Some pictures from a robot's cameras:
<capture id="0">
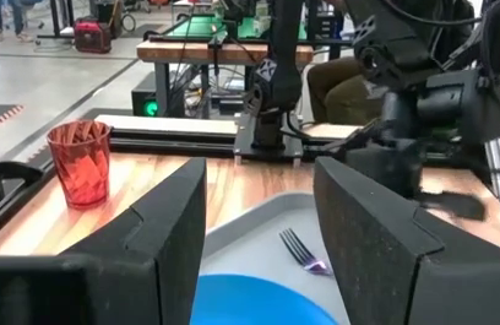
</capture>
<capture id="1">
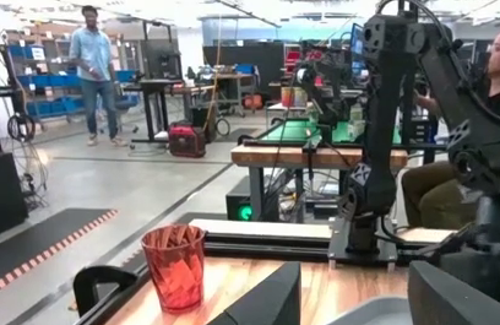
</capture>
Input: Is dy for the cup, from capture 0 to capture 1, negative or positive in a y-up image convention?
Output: negative
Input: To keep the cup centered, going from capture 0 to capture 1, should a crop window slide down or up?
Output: down
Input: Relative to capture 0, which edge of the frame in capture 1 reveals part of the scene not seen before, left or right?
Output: left
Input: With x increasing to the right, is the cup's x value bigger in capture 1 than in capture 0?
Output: yes
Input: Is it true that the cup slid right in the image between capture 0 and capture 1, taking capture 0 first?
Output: yes
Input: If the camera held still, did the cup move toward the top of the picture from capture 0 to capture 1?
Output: no
